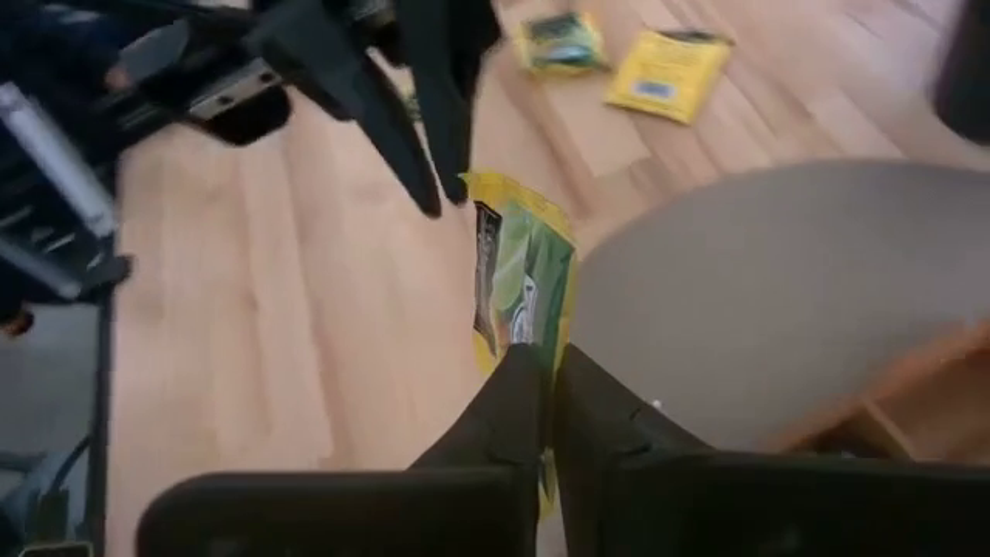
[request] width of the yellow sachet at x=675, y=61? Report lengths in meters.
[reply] 0.066 meters wide.
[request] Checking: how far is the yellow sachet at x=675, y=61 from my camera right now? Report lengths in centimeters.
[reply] Depth: 36.0 centimeters.
